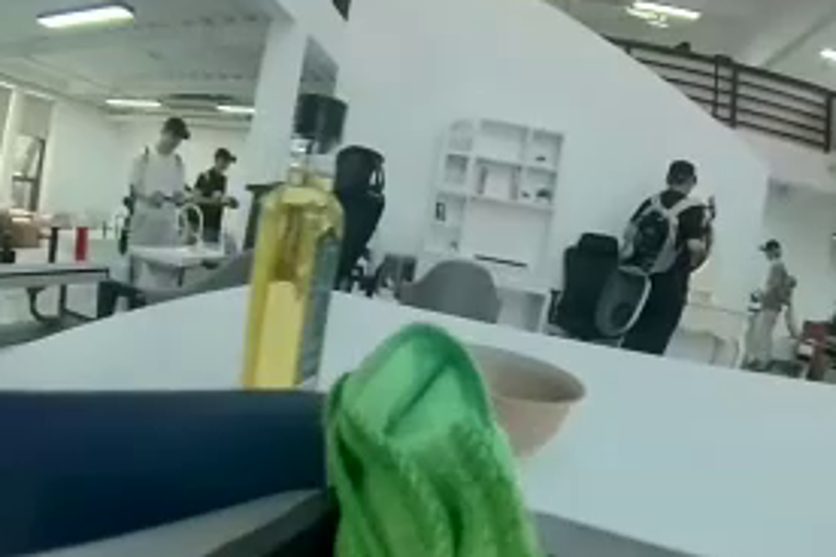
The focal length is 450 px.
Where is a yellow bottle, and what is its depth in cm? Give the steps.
Pixel: (298, 240)
Endpoints: (255, 238), (337, 246)
Size in pixels = √((337 - 255)² + (246 - 238)²) = 82 px
Actual size ≈ 5.0 cm
Depth = focal length × actual size / size in pixels = 450 × 5.0 / 82 = 27.4 cm
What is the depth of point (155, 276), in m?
2.802
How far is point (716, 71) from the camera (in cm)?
429.4
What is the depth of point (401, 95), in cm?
372.2
